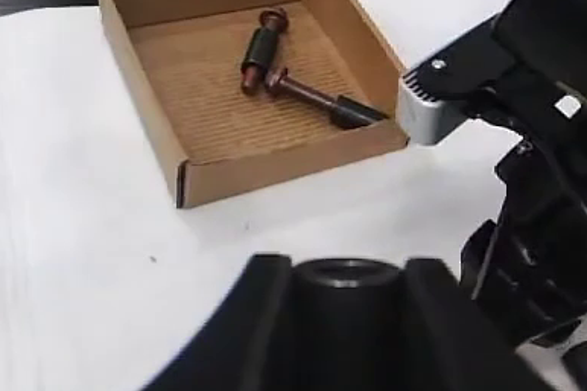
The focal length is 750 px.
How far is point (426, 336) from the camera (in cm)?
9.3
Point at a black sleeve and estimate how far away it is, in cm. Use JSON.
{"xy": [341, 385], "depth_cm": 10.2}
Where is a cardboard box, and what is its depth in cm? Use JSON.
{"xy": [292, 157], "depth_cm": 41.9}
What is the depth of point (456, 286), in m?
0.104
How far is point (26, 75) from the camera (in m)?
0.455
